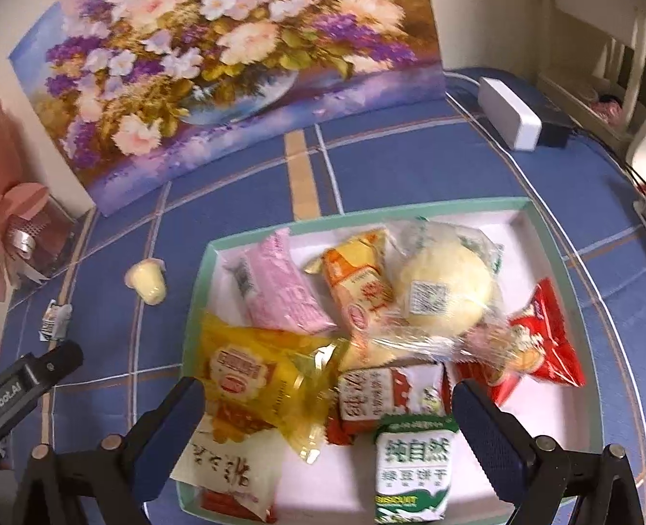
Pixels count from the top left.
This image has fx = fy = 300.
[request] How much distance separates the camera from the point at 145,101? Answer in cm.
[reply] 31.1
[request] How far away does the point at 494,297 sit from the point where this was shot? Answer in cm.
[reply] 13.2
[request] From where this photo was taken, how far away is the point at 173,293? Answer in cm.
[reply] 28.0
